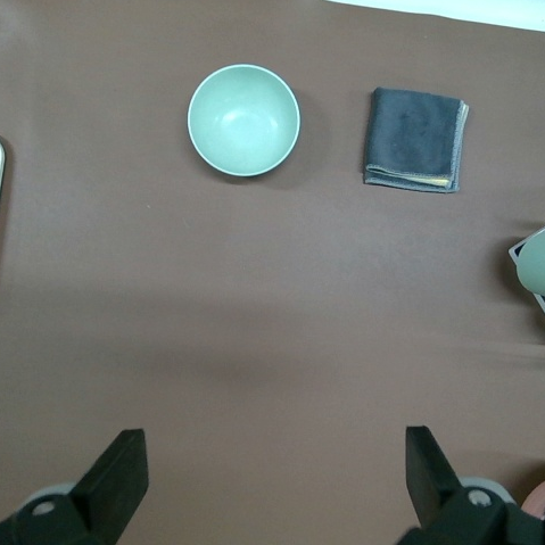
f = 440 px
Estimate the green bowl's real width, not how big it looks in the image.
134 mm.
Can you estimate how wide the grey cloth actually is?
125 mm.
